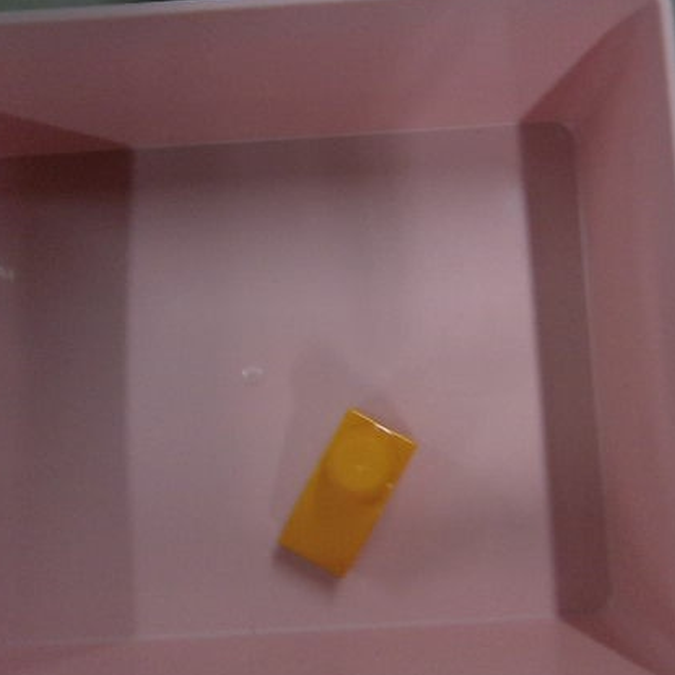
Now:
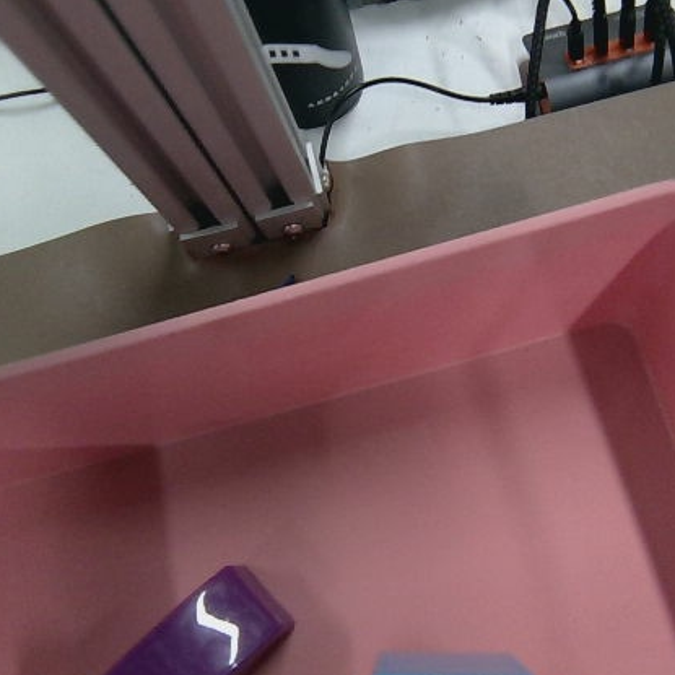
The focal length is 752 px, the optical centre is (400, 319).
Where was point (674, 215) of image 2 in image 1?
[628, 9]
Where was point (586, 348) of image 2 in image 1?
[533, 141]
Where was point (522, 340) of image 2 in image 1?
[479, 122]
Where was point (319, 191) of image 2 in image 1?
out of view
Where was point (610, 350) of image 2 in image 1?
[554, 147]
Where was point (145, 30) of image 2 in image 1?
out of view
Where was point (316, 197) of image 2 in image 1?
out of view
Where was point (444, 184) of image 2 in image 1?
out of view
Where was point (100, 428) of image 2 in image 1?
[85, 112]
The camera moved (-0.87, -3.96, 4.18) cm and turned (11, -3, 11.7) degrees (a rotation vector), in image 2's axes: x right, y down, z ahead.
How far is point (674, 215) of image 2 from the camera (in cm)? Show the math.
Same point in image 1: (628, 9)
Lens distortion: small
Without the rotation = (628, 9) rotated by (-11, 3, -11.7) degrees = (605, 122)
Parallax in y = 122 - 215 = -93 px
Pixels from centre = 122 - 319 = -197 px
Depth = (focal length · move down - pixels from centre · move ahead) / parallax = (752 · (-3.96) - (-197) · 4.18) / (-93) = (-2977.92 - (-823.46)) / (-93) = -2154.46 / (-93) = 23.2 cm
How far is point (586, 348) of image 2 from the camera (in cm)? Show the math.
Same point in image 1: (533, 141)
Lens distortion: small
Without the rotation = (533, 141) rotated by (-11, 3, -11.7) degrees = (546, 260)
Parallax in y = 260 - 348 = -88 px
Pixels from centre = 260 - 319 = -59 px
Depth = (focal length · move down - pixels from centre · move ahead) / parallax = (752 · (-3.96) - (-59) · 4.18) / (-88) = (-2977.92 - (-246.62)) / (-88) = -2731.3 / (-88) = 31.0 cm
